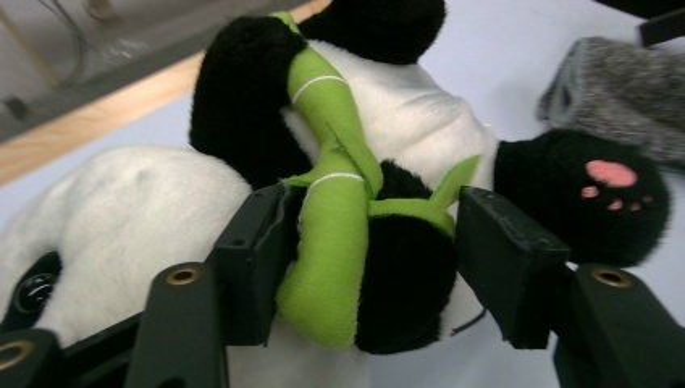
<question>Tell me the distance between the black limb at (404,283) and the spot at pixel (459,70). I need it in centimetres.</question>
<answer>27 centimetres</answer>
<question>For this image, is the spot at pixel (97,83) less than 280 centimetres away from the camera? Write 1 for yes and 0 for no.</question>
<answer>1</answer>
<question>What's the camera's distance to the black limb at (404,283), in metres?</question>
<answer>0.10 metres</answer>
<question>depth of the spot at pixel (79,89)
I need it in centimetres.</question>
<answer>125 centimetres</answer>
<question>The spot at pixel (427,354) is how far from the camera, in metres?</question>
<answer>0.18 metres</answer>
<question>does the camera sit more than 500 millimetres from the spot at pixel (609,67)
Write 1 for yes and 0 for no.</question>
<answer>0</answer>
